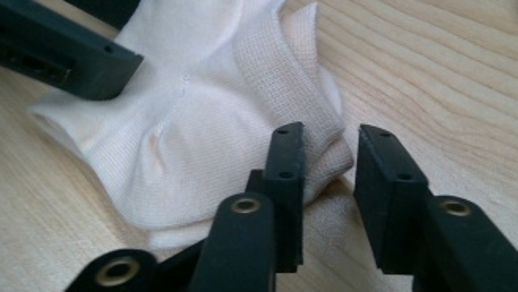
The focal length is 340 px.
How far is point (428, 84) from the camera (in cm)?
13.5
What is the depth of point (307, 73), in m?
0.10
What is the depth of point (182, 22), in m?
0.11
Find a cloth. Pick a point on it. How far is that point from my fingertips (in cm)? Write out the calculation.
Where the fingertips would meet: at (329, 161), depth ≈ 11.2 cm
Cloth: at (229, 81), depth ≈ 10.0 cm
Forward = object depth − fingertip depth = 10.0 − 11.2 = -1.2 cm
Right of the fingertips ≈ -3.0 cm
Down from the fingertips ≈ -2.4 cm
Straight-line distance = √(forward² + right² + down²) = √((-1.2)² + (-3.0)² + (-2.4)²) = 4.0 cm
